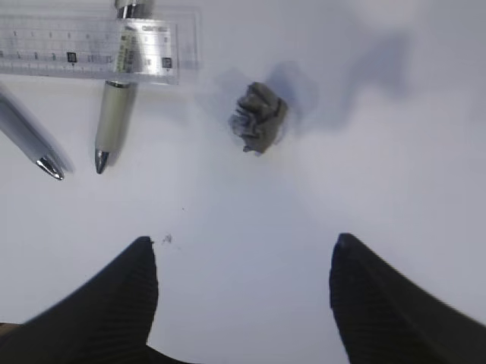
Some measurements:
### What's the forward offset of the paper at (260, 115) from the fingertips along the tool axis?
6.4 centimeters

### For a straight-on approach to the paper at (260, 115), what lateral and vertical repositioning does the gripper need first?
Right by 1.0 centimeters / up by 2.5 centimeters

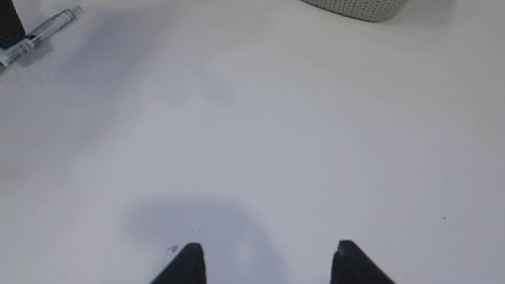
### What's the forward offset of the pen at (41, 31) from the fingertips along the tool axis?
32.3 centimeters

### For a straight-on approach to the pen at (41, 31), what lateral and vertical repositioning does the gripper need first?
Left by 20.9 centimeters / up by 2.6 centimeters

